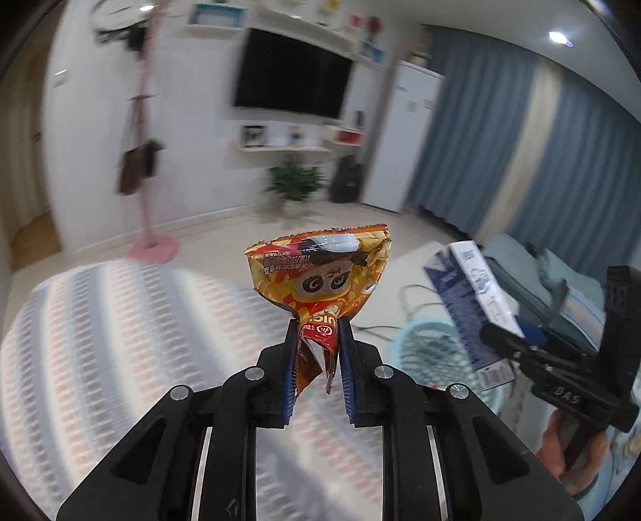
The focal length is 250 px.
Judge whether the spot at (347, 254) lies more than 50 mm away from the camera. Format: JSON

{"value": true}

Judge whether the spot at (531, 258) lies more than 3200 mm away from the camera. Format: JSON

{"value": false}

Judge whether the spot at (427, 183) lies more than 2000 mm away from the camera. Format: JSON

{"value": true}

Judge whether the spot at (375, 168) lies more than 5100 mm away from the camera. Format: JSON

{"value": false}

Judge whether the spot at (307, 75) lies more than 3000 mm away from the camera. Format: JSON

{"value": false}

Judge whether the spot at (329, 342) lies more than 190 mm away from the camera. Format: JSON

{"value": false}

